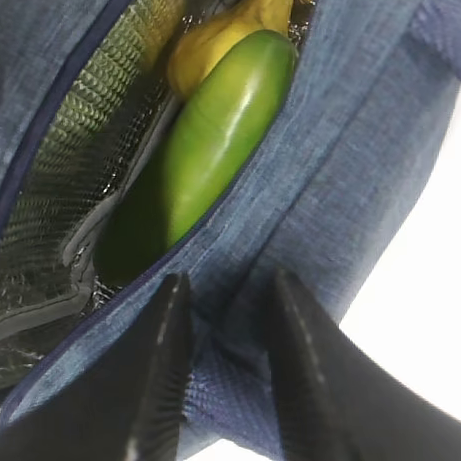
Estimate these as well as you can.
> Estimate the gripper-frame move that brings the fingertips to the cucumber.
left by 0.01 meters / up by 0.00 meters / forward by 0.12 meters
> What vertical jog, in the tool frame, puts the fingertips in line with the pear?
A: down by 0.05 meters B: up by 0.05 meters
B
